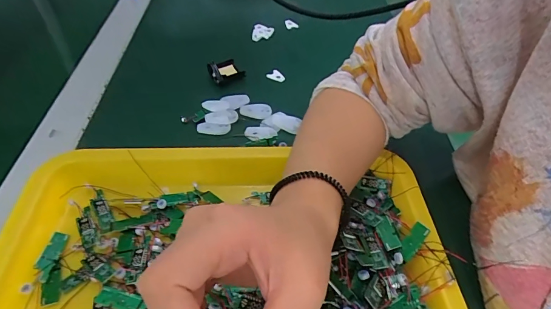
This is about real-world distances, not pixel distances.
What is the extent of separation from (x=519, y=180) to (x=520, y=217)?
2.4cm

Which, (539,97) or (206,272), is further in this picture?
(539,97)

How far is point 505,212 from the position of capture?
0.229 m

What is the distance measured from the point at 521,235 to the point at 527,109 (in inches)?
3.14

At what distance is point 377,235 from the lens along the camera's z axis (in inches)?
11.27

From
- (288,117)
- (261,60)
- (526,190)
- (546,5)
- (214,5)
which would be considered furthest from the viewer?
(214,5)

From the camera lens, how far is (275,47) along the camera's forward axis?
0.552 m

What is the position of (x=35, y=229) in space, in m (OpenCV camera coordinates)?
(-0.198, 0.062, 0.294)

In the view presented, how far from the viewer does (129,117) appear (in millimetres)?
632

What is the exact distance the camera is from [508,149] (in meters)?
0.221

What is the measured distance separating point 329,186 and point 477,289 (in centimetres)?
15.1

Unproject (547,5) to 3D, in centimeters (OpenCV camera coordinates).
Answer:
(14.4, -7.9, 18.9)

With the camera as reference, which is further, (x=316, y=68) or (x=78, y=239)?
(x=316, y=68)

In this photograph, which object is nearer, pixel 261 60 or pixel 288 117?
pixel 288 117

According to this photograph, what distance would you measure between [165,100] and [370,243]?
0.455m

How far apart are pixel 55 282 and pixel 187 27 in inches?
22.29

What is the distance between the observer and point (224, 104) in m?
0.408

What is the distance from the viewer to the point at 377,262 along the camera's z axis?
265 mm

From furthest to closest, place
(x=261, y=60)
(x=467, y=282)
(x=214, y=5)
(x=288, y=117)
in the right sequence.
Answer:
(x=214, y=5), (x=261, y=60), (x=288, y=117), (x=467, y=282)

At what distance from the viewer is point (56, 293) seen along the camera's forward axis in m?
0.265

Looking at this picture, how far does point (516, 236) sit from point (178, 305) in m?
0.214

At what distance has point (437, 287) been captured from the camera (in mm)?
252

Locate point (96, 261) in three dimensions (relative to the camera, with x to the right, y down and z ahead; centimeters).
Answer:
(-13.7, 8.2, 27.4)
